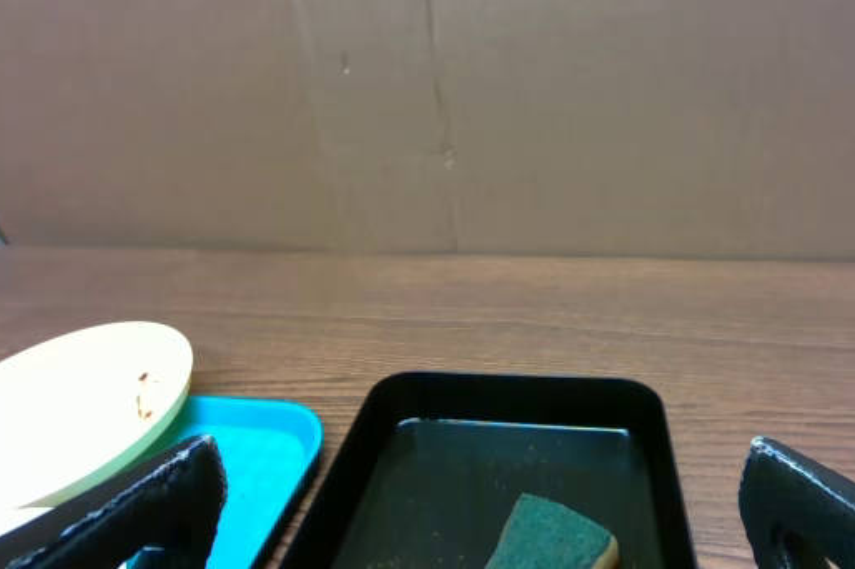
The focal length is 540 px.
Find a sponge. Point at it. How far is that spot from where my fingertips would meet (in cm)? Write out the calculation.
Where the fingertips would meet: at (478, 465), depth: about 9.5 cm
Sponge: at (551, 541), depth: about 25.6 cm
Ahead = object depth - fingertip depth = 25.6 - 9.5 = 16.1 cm
Right of the fingertips: about 3.5 cm
Down from the fingertips: about 9.6 cm
Distance = sqrt(ahead^2 + right^2 + down^2) = sqrt(16.1^2 + 3.5^2 + 9.6^2) = 19.1 cm
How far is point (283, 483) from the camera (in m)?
0.339
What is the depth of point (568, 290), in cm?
55.5
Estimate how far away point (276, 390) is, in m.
0.435
